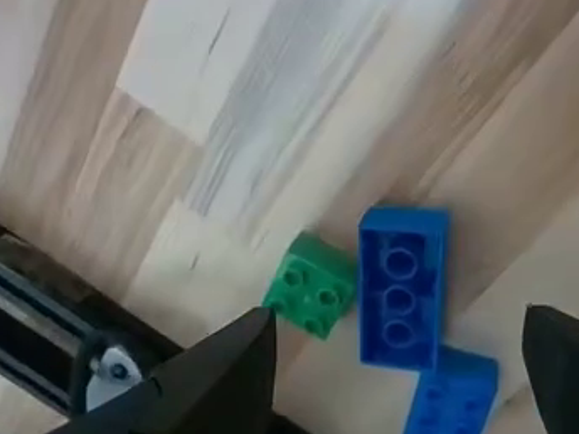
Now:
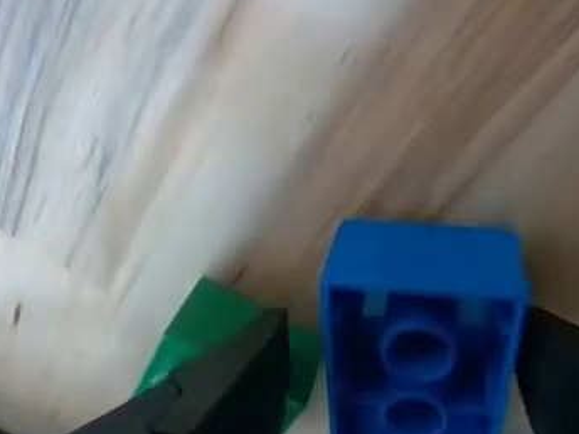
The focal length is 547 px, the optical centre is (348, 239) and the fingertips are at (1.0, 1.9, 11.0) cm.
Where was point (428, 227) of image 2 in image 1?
[410, 210]
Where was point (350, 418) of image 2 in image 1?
[369, 305]
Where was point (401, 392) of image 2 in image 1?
[392, 285]
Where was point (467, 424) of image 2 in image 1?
[426, 308]
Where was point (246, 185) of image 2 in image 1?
[324, 191]
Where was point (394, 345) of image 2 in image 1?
[390, 260]
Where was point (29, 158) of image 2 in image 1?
[220, 178]
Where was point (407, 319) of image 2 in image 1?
[396, 246]
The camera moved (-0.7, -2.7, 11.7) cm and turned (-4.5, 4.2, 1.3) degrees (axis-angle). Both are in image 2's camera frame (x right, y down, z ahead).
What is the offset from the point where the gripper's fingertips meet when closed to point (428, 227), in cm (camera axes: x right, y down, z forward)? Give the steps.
Match in image 1: (410, 210)
Lens distortion: small
Without the rotation = (410, 210) rotated by (4.5, -4.2, -1.3) degrees = (369, 166)
Shift in y = 166 - 227 = -61 px
Pixels from centre = 166 - 239 = -73 px
Depth = (focal length · move down - pixels from centre · move ahead) / shift = (547 · (-2.7) - (-73) · 11.7) / (-61) = (-1476.9 - (-854.1)) / (-61) = -622.8 / (-61) = 10.2 cm
Right of the camera = (x - centre x) · depth / focal length = (428 - 348) · 10.2 / 547 = 1.5 cm
Down from the camera = (y - centre y) · depth / focal length = (227 - 239) · 10.2 / 547 = -0.2 cm
Offset = (right, down, depth) - fingertips = (1.5, -0.2, 10.2) - (1.0, 1.9, 11.0) = (0.5, -2.1, -0.8) cm
Between the fingers? no
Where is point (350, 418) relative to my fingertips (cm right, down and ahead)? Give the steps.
Match in image 1: (369, 305)
Lens distortion: small
Without the rotation = (369, 305) rotated by (4.5, -4.2, -1.3) degrees = (330, 262)
Shift in y = 262 - 418 = -156 px
Pixels from centre = 262 - 239 = 23 px
Depth = (focal length · move down - pixels from centre · move ahead) / shift = (547 · (-2.7) - 23 · 11.7) / (-156) = (-1476.9 - 269.1) / (-156) = -1746 / (-156) = 11.2 cm
Right of the camera = (x - centre x) · depth / focal length = (350 - 348) · 11.2 / 547 = 0.0 cm
Down from the camera = (y - centre y) · depth / focal length = (418 - 239) · 11.2 / 547 = 3.7 cm
Offset = (right, down, depth) - fingertips = (0.0, 3.7, 11.2) - (1.0, 1.9, 11.0) = (-1.0, 1.8, 0.2) cm
Between the fingers? maybe
